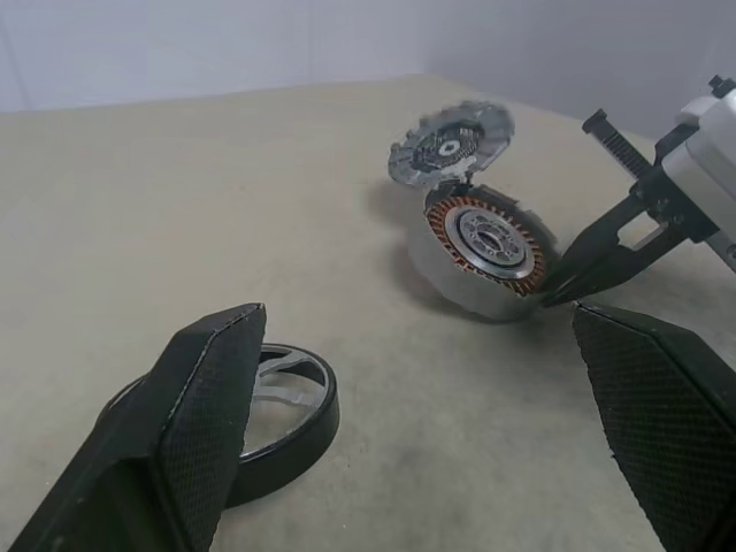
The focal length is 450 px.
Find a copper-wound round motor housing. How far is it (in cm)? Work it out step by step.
Pixel: (484, 250)
Edges: (416, 217), (540, 280)
Apparent size = sqrt((540 - 416)^2 + (280 - 217)^2) = 139 px
Actual size ≈ 7.5 cm
Depth = focal length * actual size / apparent size = 450 * 7.5 / 139 = 24.3 cm
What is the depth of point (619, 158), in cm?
22.5
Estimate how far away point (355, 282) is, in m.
0.258
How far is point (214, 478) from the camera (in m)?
0.072
